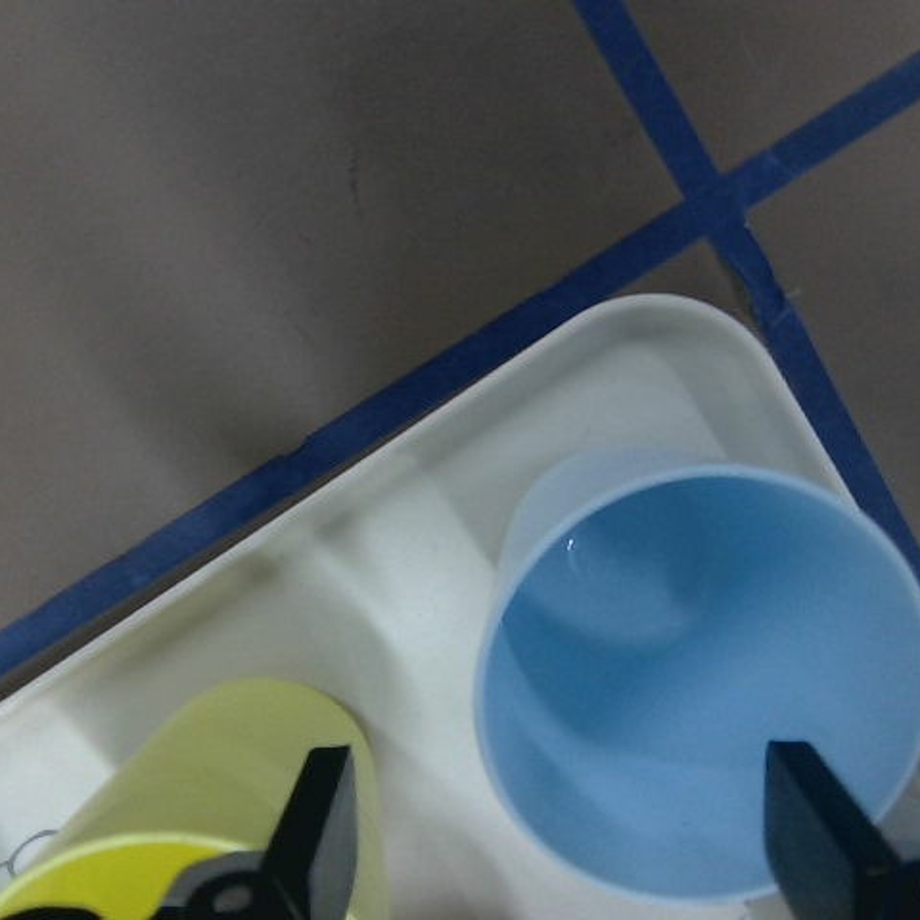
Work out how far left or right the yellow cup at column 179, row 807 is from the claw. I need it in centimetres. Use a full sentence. The off-center distance of the yellow cup at column 179, row 807 from the gripper centerline is 6.6 cm left.
